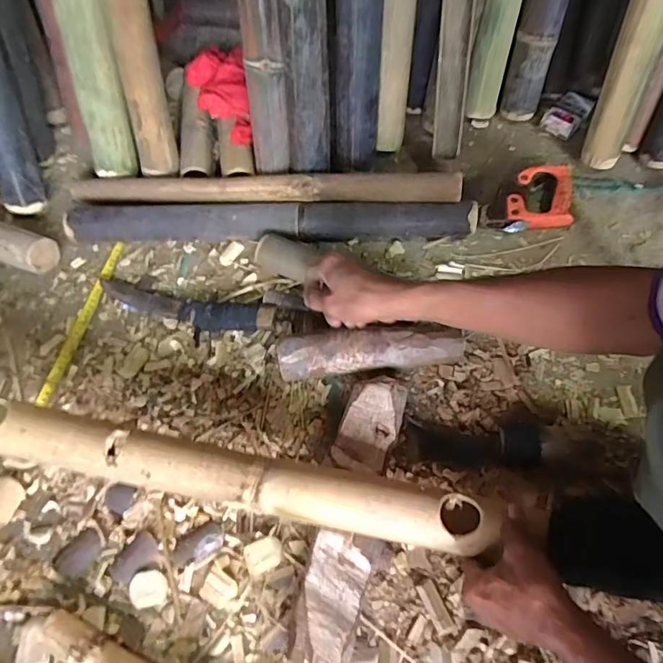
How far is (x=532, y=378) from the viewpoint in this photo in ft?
2.129

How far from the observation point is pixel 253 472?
522 mm

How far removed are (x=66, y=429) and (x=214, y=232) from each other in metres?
0.363

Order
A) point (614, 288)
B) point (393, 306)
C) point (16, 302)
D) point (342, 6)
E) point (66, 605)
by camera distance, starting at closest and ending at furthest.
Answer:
point (614, 288), point (393, 306), point (66, 605), point (342, 6), point (16, 302)

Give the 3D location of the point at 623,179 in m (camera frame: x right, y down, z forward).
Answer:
(0.500, -0.260, 0.785)

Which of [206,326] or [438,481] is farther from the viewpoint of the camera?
[206,326]

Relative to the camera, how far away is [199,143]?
0.861 metres

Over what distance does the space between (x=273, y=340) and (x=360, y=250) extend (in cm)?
21.3

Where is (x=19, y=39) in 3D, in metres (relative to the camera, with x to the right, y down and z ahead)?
(-0.483, -0.455, 0.805)

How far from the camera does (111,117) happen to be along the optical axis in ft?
2.610

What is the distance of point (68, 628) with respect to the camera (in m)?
0.536

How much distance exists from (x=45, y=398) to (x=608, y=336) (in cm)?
72.3

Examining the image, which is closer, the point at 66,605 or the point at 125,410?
the point at 66,605

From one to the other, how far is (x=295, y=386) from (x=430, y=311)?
0.879 feet

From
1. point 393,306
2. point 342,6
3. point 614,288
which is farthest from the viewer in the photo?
point 342,6

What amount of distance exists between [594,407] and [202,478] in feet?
1.657

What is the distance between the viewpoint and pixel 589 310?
1.343ft

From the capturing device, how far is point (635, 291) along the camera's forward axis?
394 mm

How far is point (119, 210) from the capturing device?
790 mm

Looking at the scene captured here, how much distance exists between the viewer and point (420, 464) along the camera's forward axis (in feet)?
1.991

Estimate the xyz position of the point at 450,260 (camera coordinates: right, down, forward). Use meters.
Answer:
(0.190, -0.113, 0.748)

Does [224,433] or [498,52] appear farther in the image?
[498,52]

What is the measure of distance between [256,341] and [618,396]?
514mm
